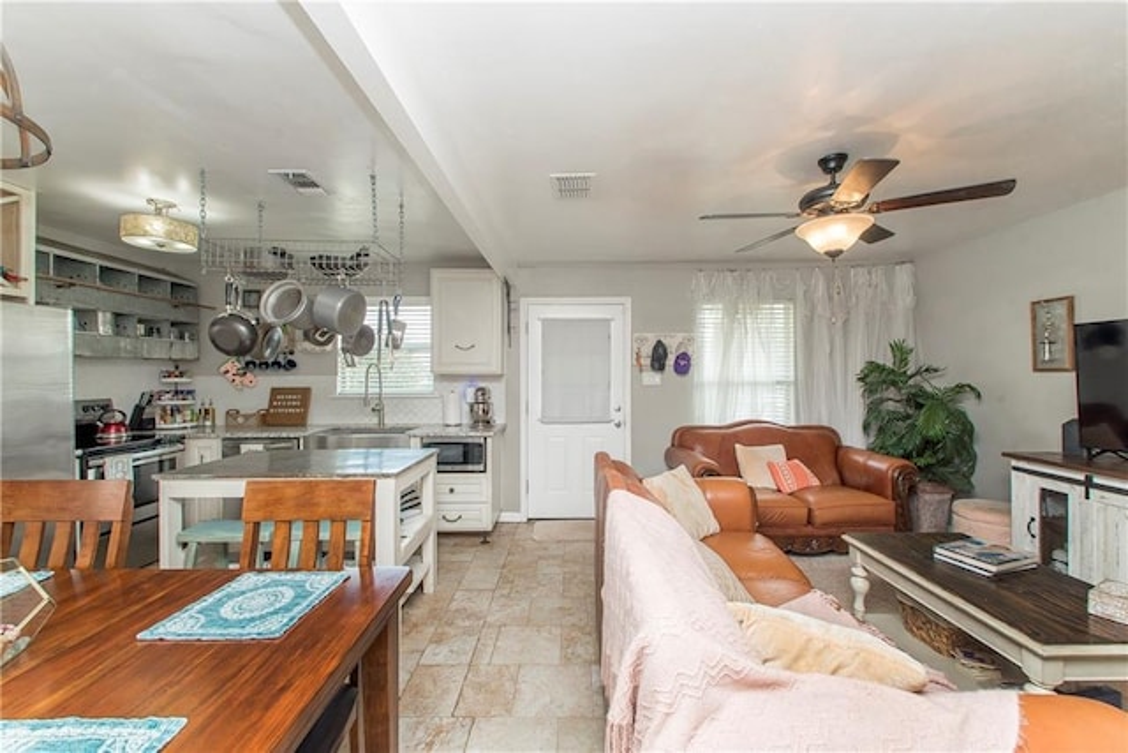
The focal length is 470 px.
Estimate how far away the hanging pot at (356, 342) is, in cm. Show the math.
Edges: (341, 340), (375, 340)
Actual size ≈ 22.0 cm
Size in pixels = 375 - 341 = 34 px
Depth = focal length × actual size / size in pixels = 470 × 22.0 / 34 = 304.1 cm
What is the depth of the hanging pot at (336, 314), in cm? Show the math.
Edges: (311, 311), (366, 311)
Actual size ≈ 29.3 cm
Size in pixels = 366 - 311 = 55 px
Depth = focal length × actual size / size in pixels = 470 × 29.3 / 55 = 250.4 cm
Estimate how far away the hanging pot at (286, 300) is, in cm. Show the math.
Edges: (259, 302), (307, 302)
Actual size ≈ 25.5 cm
Size in pixels = 307 - 259 = 48 px
Depth = focal length × actual size / size in pixels = 470 × 25.5 / 48 = 249.7 cm
